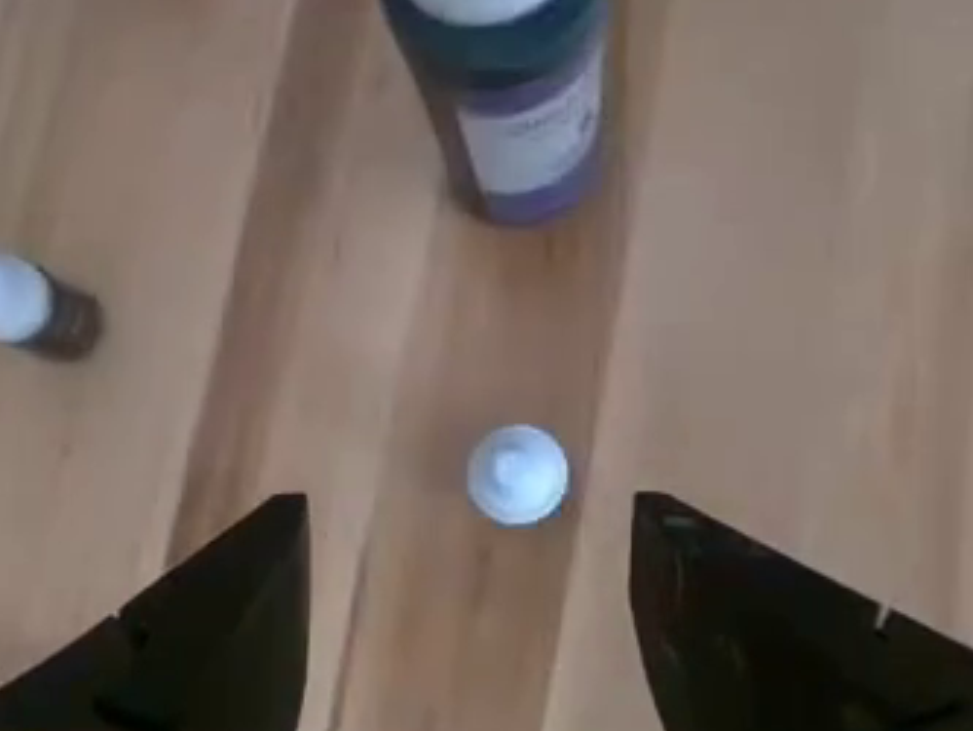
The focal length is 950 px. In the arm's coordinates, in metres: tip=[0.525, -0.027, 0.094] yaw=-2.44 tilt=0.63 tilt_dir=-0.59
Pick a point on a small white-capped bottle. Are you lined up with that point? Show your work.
Small white-capped bottle: at (518, 472)
Where the gripper would land if it went straight down: (524, 562)
Offset right in the image: about 0.002 m
Offset up in the image: about 0.014 m
Image right, in the arm's axes = (cos(yaw), sin(yaw)) = (cos(-2.44), sin(-2.44)) = (-0.764, -0.645)
Image up, in the arm's axes = (-sin(yaw), cos(yaw)) = (0.645, -0.764)
Move = offset right * image right + offset up * image up = 0.002 * (-0.764, -0.645) + 0.014 * (0.645, -0.764) = (0.008, -0.012) m
New position = tip + move = (0.525, -0.027) + (0.008, -0.012) = (0.533, -0.039) m
Length of the move = sqrt(0.008^2 + (-0.012)^2) = 0.014 m
Lined up (within 0.02 m)? 0.014 < 0.02, so yes
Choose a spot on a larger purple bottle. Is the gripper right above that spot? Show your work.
Larger purple bottle: at (495, 19)
Where the gripper would land if it went straight down: (524, 562)
Offset right in the image: about 0.003 m
Offset up in the image: about 0.069 m
Image right, in the arm's axes = (cos(yaw), sin(yaw)) = (cos(-2.44), sin(-2.44)) = (-0.764, -0.645)
Image up, in the arm's axes = (-sin(yaw), cos(yaw)) = (0.645, -0.764)
Move = offset right * image right + offset up * image up = 0.003 * (-0.764, -0.645) + 0.069 * (0.645, -0.764) = (0.042, -0.055) m
New position = tip + move = (0.525, -0.027) + (0.042, -0.055) = (0.567, -0.082) m
Length of the move = sqrt(0.042^2 + (-0.055)^2) = 0.069 m
Lined up (within 0.02 m)? 0.069 >= 0.02, so no
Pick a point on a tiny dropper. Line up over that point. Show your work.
Tiny dropper: at (13, 302)
Where the gripper would land if it went straight down: (524, 562)
Offset right in the image: about -0.099 m
Offset up in the image: about 0.051 m
Image right, in the arm's axes = (cos(yaw), sin(yaw)) = (cos(-2.44), sin(-2.44)) = (-0.764, -0.645)
Image up, in the arm's axes = (-sin(yaw), cos(yaw)) = (0.645, -0.764)
Move = offset right * image right + offset up * image up = -0.099 * (-0.764, -0.645) + 0.051 * (0.645, -0.764) = (0.109, 0.025) m
New position = tip + move = (0.525, -0.027) + (0.109, 0.025) = (0.634, -0.002) m
Length of the move = sqrt(0.109^2 + 0.025^2) = 0.112 m
Lined up already (within 0.02 m)? 0.112 >= 0.02, so no
